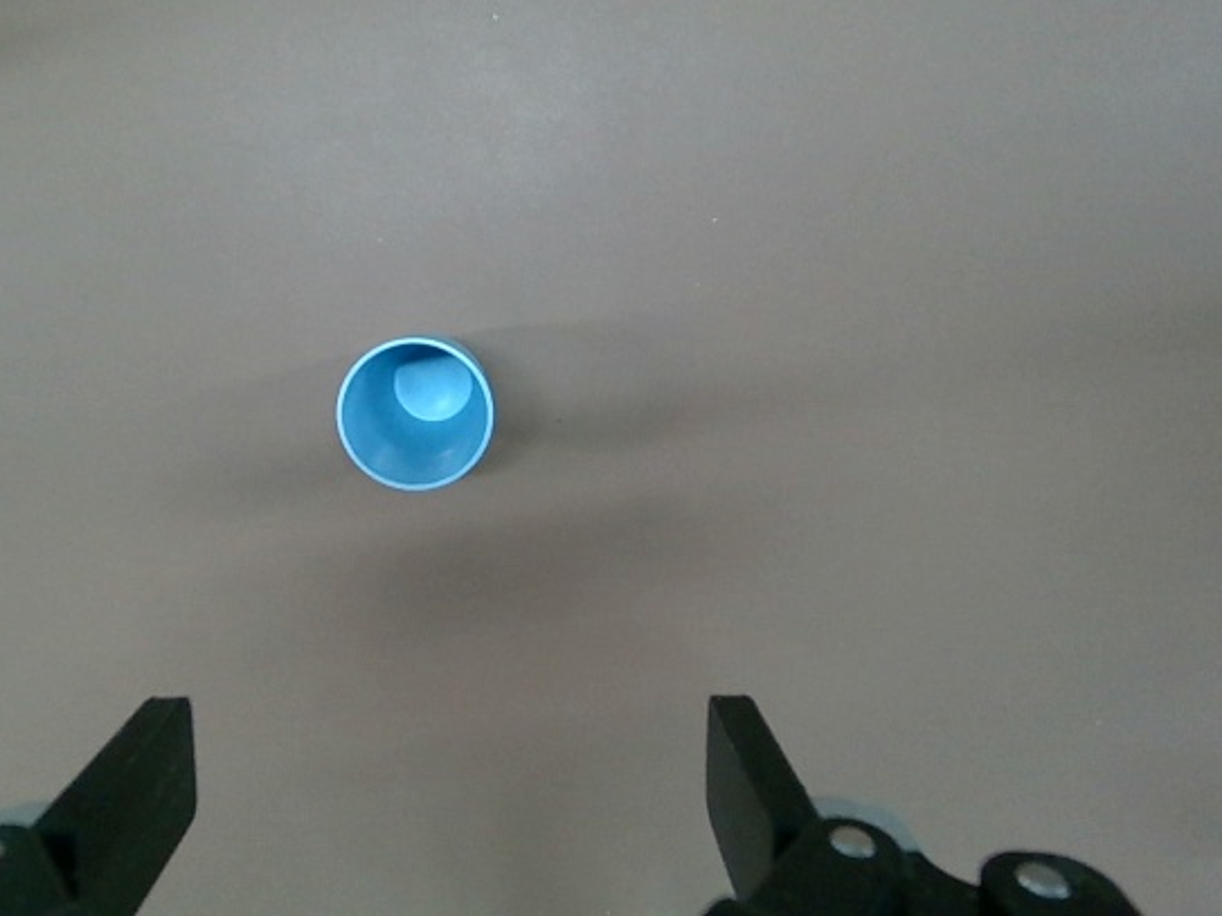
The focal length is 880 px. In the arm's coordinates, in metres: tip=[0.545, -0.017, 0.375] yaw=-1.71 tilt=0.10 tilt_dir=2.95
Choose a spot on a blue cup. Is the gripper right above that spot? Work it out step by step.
Blue cup: pixel (415, 403)
Going straight down, the gripper lands at: (492, 400)
Gap right in the image ≈ -0.051 m
Gap up in the image ≈ -0.019 m
Image right, in the arm's axes = (cos(yaw), sin(yaw)) = (cos(-1.71), sin(-1.71)) = (-0.139, -0.990)
Image up, in the arm's axes = (-sin(yaw), cos(yaw)) = (0.990, -0.139)
Move = gap right × image right + gap up × image up = -0.051 × (-0.139, -0.990) + (-0.019) × (0.990, -0.139) = (-0.012, 0.053) m
Target = tip + move = (0.545, -0.017) + (-0.012, 0.053) = (0.533, 0.036) m
Length of the move = √((-0.012)² + 0.053²) = 0.054 m
Lined up (within 0.02 m)? 0.054 ≥ 0.02, so no
